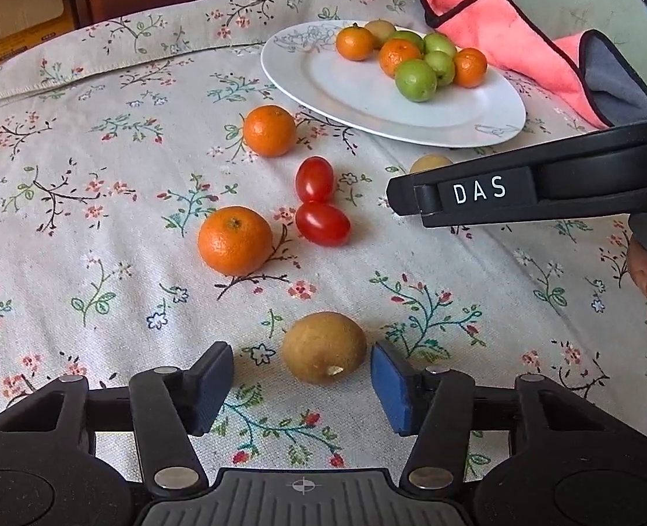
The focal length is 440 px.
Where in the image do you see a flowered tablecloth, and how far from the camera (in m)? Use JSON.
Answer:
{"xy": [31, 170], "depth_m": 0.217}

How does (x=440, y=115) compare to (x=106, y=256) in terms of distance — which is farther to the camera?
(x=440, y=115)

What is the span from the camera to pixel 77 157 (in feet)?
0.747

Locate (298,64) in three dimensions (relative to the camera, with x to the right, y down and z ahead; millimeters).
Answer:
(-18, -146, 297)

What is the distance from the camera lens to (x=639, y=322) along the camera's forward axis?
7.81 inches

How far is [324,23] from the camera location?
34.8 cm

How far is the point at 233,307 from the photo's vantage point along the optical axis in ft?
0.604

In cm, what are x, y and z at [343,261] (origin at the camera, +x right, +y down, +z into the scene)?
(1.0, -0.1, 20.4)

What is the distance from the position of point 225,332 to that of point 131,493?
12.1 centimetres

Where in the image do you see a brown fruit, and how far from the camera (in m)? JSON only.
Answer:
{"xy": [324, 348], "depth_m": 0.151}

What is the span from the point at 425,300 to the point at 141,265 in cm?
13.2

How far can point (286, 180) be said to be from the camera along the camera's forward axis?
0.763 ft

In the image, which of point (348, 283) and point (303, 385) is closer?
point (303, 385)

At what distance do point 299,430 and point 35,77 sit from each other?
320 millimetres

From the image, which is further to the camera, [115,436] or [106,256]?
[106,256]

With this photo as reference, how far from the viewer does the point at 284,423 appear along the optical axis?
15.6cm

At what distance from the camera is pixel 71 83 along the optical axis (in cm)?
28.5

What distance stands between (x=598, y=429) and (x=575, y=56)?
415mm

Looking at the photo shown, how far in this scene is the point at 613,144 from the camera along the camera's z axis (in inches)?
3.22
